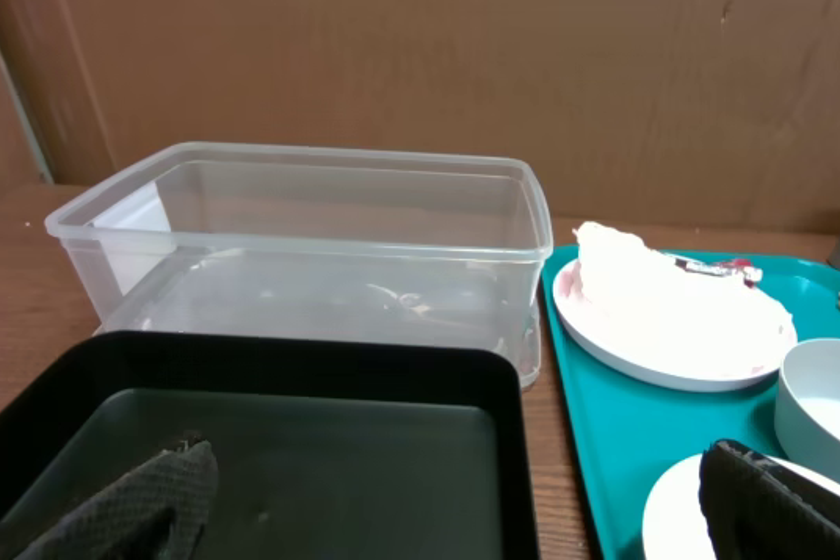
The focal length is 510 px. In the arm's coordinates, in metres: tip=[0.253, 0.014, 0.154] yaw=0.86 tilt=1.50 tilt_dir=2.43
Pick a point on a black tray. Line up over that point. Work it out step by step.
Black tray: at (362, 433)
Spot straight below the gripper: below the image
Error right in the image ≈ -0.048 m
Error up in the image ≈ 0.154 m
Image right, in the arm's axes = (cos(yaw), sin(yaw)) = (cos(0.86), sin(0.86)) = (0.652, 0.758)
Image up, in the arm's axes = (-sin(yaw), cos(yaw)) = (-0.758, 0.652)
Move = error right × image right + error up × image up = -0.048 × (0.652, 0.758) + 0.154 × (-0.758, 0.652) = (-0.148, 0.064) m
Target = tip + move = (0.253, 0.014) + (-0.148, 0.064) = (0.105, 0.078) m
Length of the move = √((-0.148)² + 0.064²) = 0.161 m
Lined up already (within 0.02 m)? 0.161 ≥ 0.02, so no
